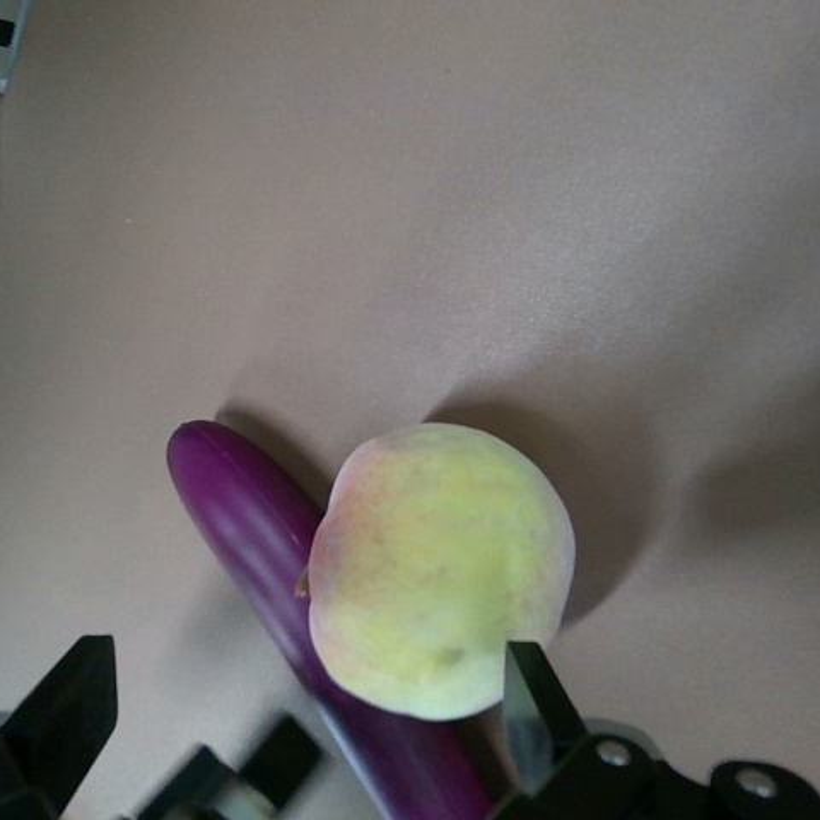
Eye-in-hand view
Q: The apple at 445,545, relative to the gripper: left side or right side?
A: right
